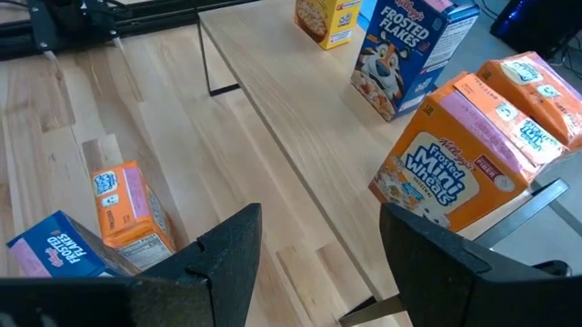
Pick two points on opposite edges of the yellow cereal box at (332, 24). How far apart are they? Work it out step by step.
Physical size ~ 7.3 cm
Edge pixels: (298, 24), (354, 24)
Size in pixels = 354 - 298 = 56 px
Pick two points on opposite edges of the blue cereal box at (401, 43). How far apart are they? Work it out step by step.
Physical size ~ 8.0 cm
Edge pixels: (370, 24), (442, 69)
Size in pixels = sqrt((442 - 370)**2 + (69 - 24)**2) = 85 px
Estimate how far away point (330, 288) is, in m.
0.360
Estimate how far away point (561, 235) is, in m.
1.411
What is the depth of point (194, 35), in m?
0.585
